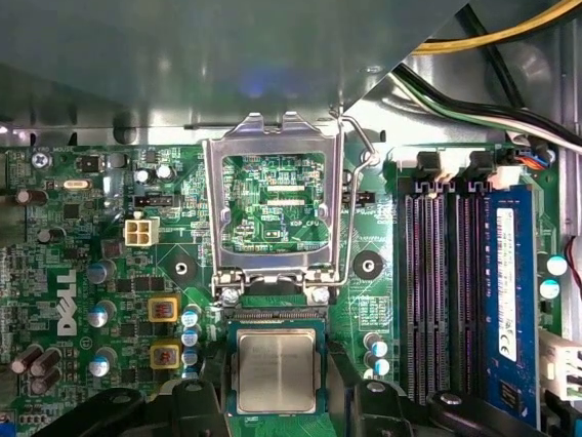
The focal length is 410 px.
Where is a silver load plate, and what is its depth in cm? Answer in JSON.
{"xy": [273, 136], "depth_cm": 13.9}
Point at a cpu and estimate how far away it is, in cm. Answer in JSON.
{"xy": [277, 370], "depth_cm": 15.3}
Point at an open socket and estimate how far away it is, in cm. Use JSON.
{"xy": [277, 314], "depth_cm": 15.9}
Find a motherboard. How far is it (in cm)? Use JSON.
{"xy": [80, 252], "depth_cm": 16.3}
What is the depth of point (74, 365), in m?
0.16
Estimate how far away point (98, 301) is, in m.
0.16
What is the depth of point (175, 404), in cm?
10.0
